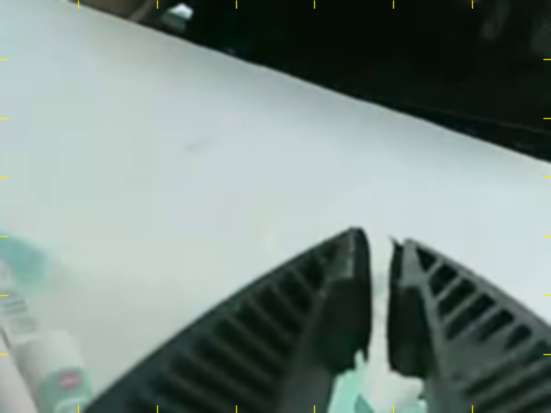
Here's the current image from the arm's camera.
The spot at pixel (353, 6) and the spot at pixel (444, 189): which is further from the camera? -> The spot at pixel (353, 6)
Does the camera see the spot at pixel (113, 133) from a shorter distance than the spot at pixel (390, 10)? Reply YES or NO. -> YES
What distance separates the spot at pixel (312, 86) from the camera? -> About 0.632 m
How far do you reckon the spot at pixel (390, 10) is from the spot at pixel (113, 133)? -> About 0.286 m
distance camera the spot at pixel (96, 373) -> About 0.403 m
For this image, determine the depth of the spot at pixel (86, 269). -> About 0.452 m
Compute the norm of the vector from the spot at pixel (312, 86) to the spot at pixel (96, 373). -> About 0.295 m
